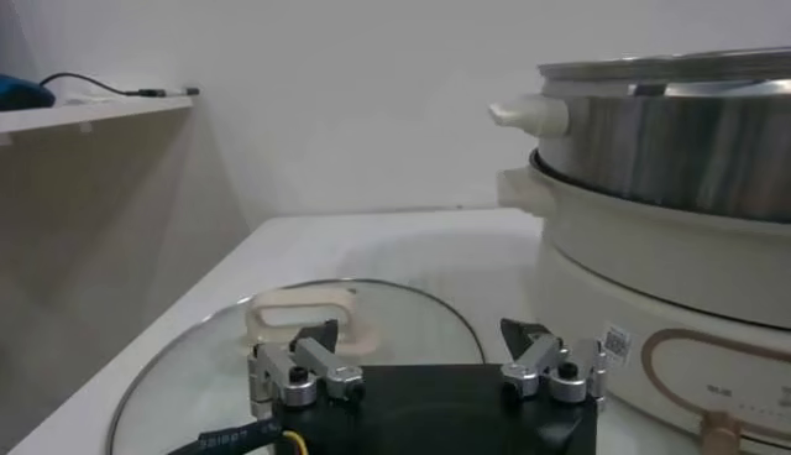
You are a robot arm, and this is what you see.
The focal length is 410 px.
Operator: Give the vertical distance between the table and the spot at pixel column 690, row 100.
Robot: 7.9 inches
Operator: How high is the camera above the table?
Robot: 8.8 inches
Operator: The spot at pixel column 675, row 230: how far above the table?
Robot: 5.3 inches
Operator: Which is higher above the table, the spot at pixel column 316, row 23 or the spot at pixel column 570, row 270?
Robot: the spot at pixel column 316, row 23
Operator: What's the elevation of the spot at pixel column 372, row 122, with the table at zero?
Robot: 5.9 inches
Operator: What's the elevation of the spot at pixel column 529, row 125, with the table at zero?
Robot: 7.2 inches
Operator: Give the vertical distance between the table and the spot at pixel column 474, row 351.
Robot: 0.0 inches
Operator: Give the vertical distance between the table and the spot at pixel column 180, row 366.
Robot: 0.0 inches
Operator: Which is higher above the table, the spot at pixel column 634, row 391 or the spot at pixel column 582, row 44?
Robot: the spot at pixel column 582, row 44
